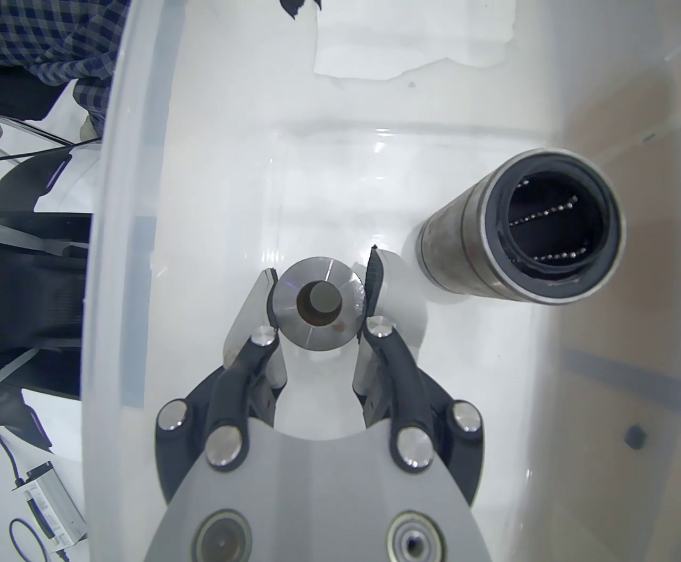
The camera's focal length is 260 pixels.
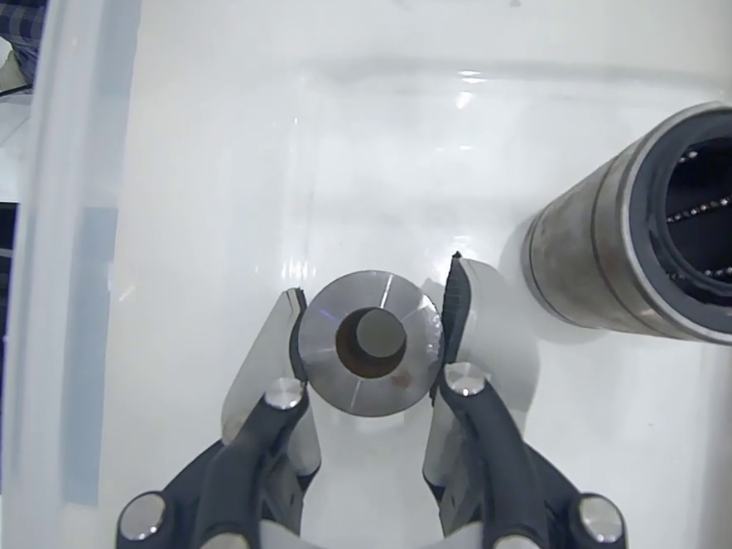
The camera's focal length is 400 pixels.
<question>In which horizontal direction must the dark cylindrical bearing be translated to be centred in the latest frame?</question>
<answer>left</answer>
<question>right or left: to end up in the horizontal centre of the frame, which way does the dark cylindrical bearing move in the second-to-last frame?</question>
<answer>left</answer>
